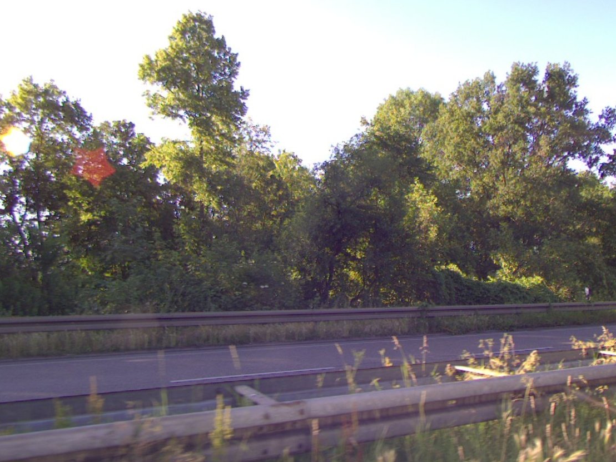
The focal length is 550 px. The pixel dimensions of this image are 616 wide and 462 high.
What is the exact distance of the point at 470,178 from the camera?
50.5m

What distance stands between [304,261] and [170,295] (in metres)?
5.86

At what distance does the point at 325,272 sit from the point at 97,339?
31.8 ft

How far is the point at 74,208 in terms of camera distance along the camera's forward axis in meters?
43.6

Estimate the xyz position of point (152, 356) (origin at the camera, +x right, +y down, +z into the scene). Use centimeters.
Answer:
(-300, 234, 1053)

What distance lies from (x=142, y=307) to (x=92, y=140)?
31.3 metres

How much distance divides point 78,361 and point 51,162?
40362 millimetres

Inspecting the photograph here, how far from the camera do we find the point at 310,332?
14.2 m

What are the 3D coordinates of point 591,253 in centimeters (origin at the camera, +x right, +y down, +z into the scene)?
(1894, 142, 3593)

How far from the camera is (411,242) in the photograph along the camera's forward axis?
22603 mm

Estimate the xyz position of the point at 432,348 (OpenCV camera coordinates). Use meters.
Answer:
(2.69, 2.43, 11.59)

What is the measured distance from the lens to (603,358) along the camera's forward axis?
209 inches

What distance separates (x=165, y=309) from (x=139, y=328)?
2.87 m

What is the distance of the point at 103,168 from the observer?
41.2 m

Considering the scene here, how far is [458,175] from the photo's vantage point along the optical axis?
44.4 meters

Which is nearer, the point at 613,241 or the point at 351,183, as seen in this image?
the point at 351,183

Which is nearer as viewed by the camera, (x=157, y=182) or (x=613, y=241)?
(x=613, y=241)

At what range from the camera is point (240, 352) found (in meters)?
11.3

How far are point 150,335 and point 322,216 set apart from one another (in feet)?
25.8

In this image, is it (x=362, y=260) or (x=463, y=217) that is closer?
(x=362, y=260)

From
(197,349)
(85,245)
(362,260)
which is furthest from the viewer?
(85,245)

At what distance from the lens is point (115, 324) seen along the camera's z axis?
40.3 ft

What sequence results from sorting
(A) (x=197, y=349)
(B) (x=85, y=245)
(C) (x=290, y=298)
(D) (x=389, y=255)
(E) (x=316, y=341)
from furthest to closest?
1. (B) (x=85, y=245)
2. (D) (x=389, y=255)
3. (C) (x=290, y=298)
4. (E) (x=316, y=341)
5. (A) (x=197, y=349)
